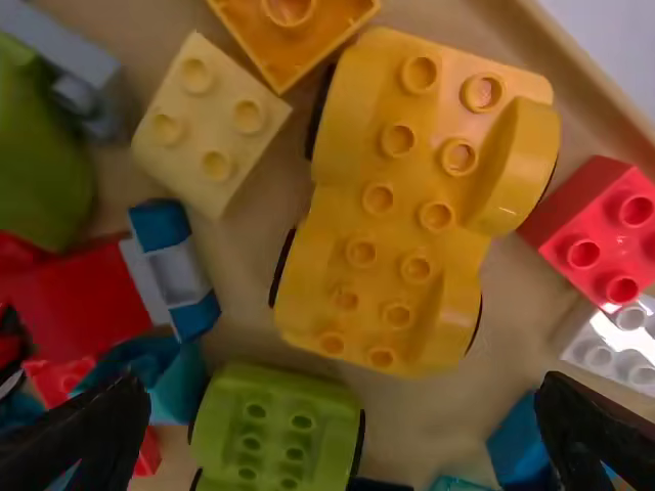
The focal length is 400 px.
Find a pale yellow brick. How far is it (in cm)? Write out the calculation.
Pixel: (210, 123)
Endpoints: (156, 93), (258, 163)
Apparent size = √((258 − 156)² + (163 − 93)²) = 124 px
Physical size ≈ 3.3 cm
Depth = focal length × physical size / apparent size = 400 × 3.3 / 124 = 10.6 cm
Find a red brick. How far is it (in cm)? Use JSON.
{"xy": [604, 230], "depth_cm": 10.7}
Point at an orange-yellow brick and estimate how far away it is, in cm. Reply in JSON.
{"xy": [298, 35], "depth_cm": 9.6}
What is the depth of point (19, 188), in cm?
10.0
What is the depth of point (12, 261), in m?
0.128
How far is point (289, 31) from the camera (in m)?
0.095
